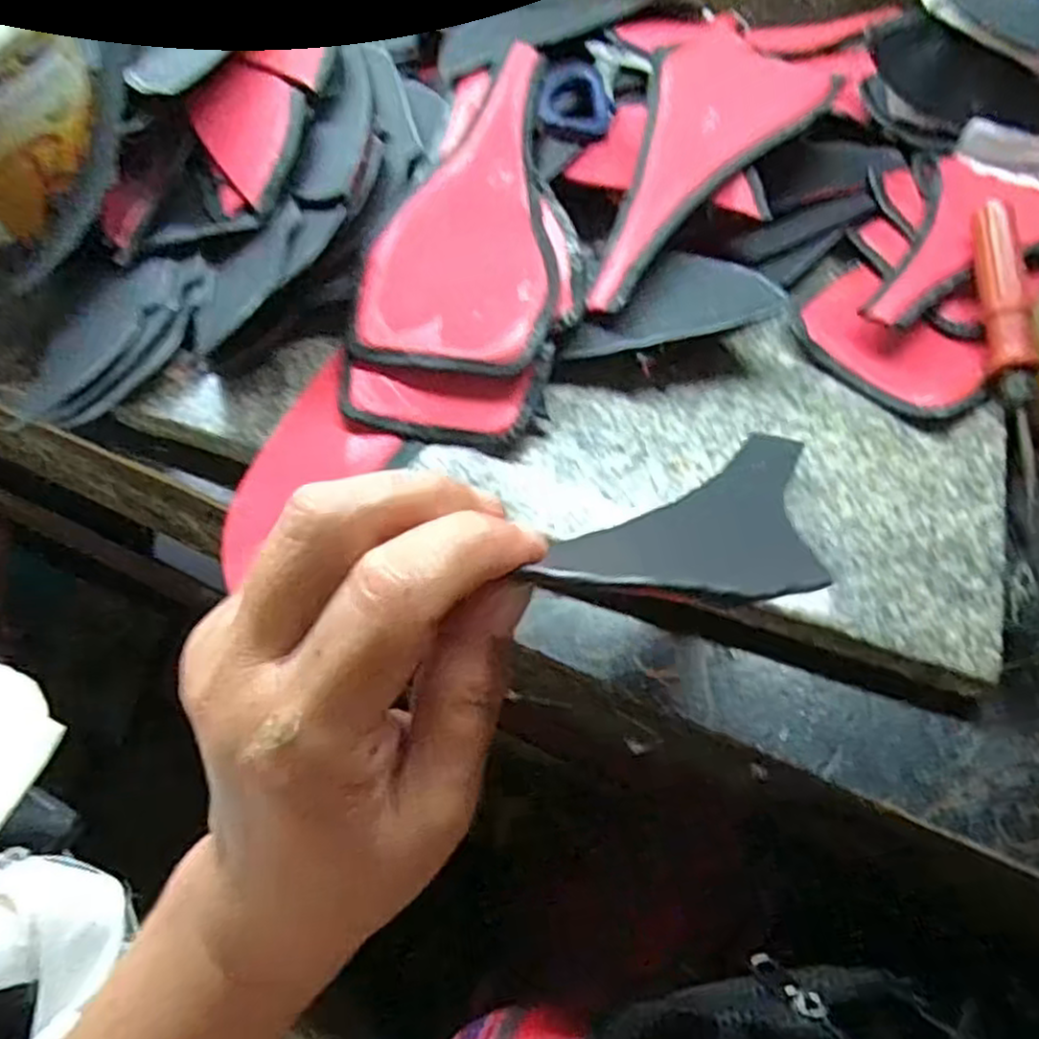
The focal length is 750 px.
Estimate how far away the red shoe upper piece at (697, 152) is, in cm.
39.1
